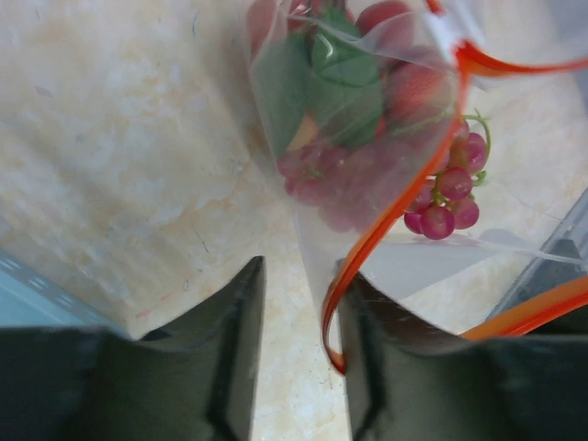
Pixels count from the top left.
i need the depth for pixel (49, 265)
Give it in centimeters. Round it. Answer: It's about 20 cm away.
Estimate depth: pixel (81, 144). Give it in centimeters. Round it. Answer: 21 cm from the camera.
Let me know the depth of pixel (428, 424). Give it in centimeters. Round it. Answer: I'd estimate 5 cm.
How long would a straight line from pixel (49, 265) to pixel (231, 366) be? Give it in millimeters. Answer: Somewhere around 174 mm.
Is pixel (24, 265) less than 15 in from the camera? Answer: yes
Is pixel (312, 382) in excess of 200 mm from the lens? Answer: yes
